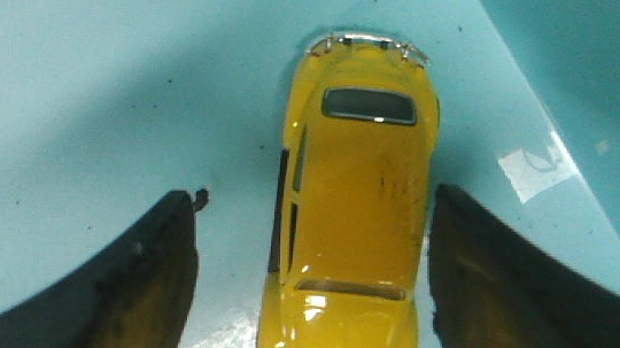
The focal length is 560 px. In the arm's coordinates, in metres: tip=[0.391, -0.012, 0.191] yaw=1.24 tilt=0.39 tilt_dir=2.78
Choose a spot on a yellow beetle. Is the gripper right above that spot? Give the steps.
Yellow beetle: pixel (338, 330)
Going straight down, the gripper lands at: (303, 223)
Gap right in the image ≈ 0.010 m
Gap up in the image ≈ -0.028 m
Image right, in the arm's axes = (cos(yaw), sin(yaw)) = (cos(1.24), sin(1.24)) = (0.325, 0.946)
Image up, in the arm's axes = (-sin(yaw), cos(yaw)) = (-0.946, 0.325)
Move = gap right · image right + gap up · image up = 0.010 · (0.325, 0.946) + (-0.028) · (-0.946, 0.325) = (0.030, 0.000) m
Goal = tip + move = (0.391, -0.012) + (0.030, 0.000) = (0.421, -0.012) m
Length of the move = √(0.030² + 0.000²) = 0.030 m
Lined up (within 0.02 m)? 0.030 ≥ 0.02, so no
